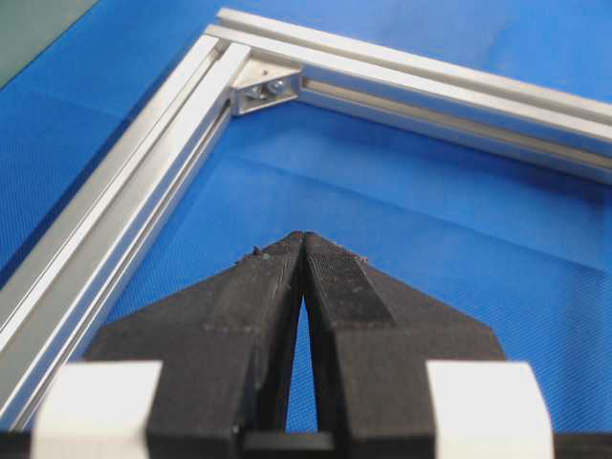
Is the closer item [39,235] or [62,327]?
[62,327]

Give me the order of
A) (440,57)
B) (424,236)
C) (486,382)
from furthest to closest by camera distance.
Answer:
(440,57) > (424,236) > (486,382)

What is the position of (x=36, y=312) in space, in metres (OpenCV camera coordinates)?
(-0.094, 0.032, 0.222)

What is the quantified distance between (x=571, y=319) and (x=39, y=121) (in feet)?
0.892

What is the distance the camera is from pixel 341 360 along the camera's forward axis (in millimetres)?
68

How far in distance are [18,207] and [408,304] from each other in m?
0.238

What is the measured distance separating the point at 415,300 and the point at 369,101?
24.7cm

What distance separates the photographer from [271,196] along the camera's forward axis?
29.1 centimetres

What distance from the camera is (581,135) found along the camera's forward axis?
0.967 ft

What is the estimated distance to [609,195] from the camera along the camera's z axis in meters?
0.307

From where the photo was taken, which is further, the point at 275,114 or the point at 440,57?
the point at 440,57

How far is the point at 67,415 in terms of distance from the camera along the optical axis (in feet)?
0.202

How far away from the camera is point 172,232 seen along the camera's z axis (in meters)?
0.273

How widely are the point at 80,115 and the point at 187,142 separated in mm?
77

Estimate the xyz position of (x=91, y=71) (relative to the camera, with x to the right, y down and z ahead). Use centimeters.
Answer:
(-11.5, -8.7, 34.2)

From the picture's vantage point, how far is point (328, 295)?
3.65 inches

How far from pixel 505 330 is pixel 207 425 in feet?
0.709

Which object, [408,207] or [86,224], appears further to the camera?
[408,207]

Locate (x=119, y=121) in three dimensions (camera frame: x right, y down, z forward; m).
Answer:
(-0.092, -0.054, 0.317)

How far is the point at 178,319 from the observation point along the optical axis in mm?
80

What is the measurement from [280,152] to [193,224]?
63 millimetres

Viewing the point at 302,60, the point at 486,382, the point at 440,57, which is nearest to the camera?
the point at 486,382

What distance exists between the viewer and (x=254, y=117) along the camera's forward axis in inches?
12.85
